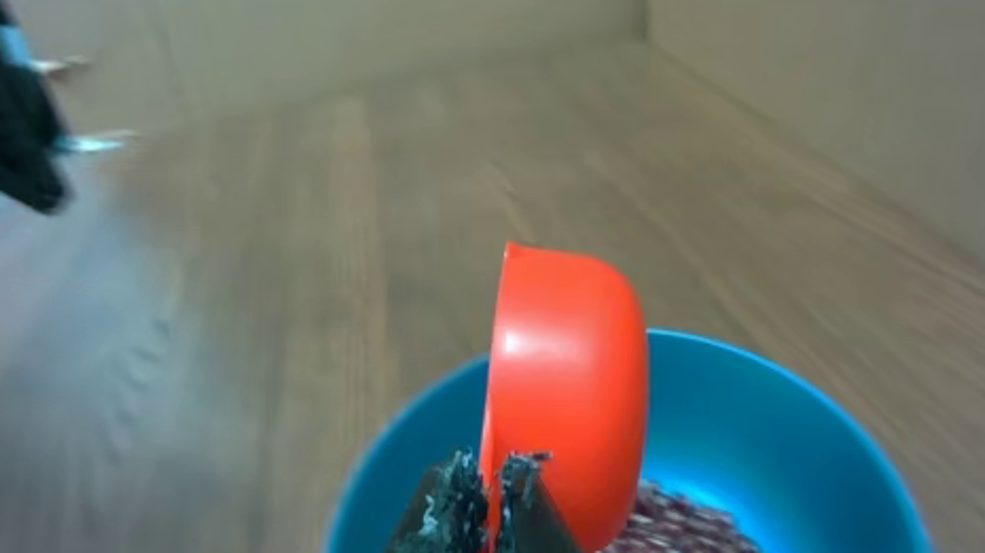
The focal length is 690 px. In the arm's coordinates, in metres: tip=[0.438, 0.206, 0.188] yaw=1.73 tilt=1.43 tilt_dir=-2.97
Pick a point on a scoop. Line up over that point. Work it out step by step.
Scoop: at (564, 412)
Spot straight below the gripper: below the image
Gap right in the image: about 0.011 m
Gap up in the image: about 0.017 m
Image right, in the arm's axes = (cos(yaw), sin(yaw)) = (cos(1.73), sin(1.73)) = (-0.159, 0.987)
Image up, in the arm's axes = (-sin(yaw), cos(yaw)) = (-0.987, -0.159)
Move = gap right * image right + gap up * image up = 0.011 * (-0.159, 0.987) + 0.017 * (-0.987, -0.159) = (-0.019, 0.008) m
New position = tip + move = (0.438, 0.206) + (-0.019, 0.008) = (0.419, 0.214) m
Distance to move = sqrt((-0.019)^2 + 0.008^2) = 0.021 m
Lined up before moving (within 0.02 m)? 0.021 >= 0.02, so no
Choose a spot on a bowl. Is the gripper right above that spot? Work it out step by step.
Bowl: at (757, 448)
Spot straight below the gripper: below the image
Gap right in the image: about 0.081 m
Gap up in the image: about 0.109 m
Image right, in the arm's axes = (cos(yaw), sin(yaw)) = (cos(1.73), sin(1.73)) = (-0.159, 0.987)
Image up, in the arm's axes = (-sin(yaw), cos(yaw)) = (-0.987, -0.159)
Move = gap right * image right + gap up * image up = 0.081 * (-0.159, 0.987) + 0.109 * (-0.987, -0.159) = (-0.120, 0.063) m
New position = tip + move = (0.438, 0.206) + (-0.120, 0.063) = (0.318, 0.269) m
Distance to move = sqrt((-0.120)^2 + 0.063^2) = 0.136 m
Lined up (within 0.02 m)? 0.136 >= 0.02, so no
